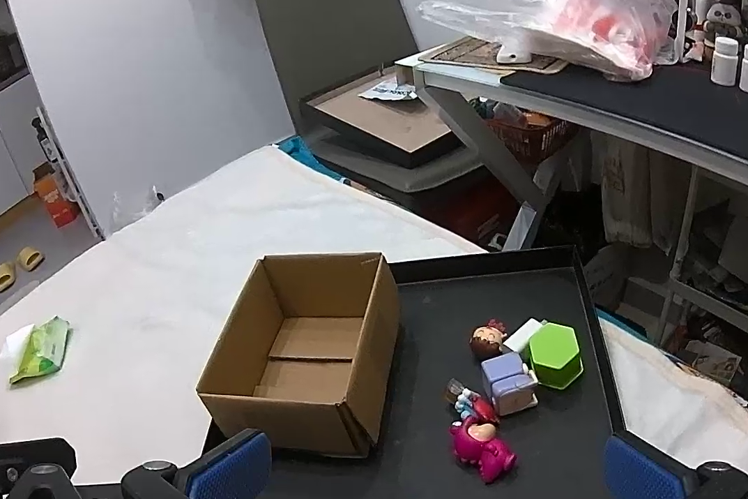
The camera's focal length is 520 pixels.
the green hexagonal block @ x=553, y=347 physical width:
0.046 m.
the green hexagonal block @ x=553, y=347 size along longest axis:
0.066 m.
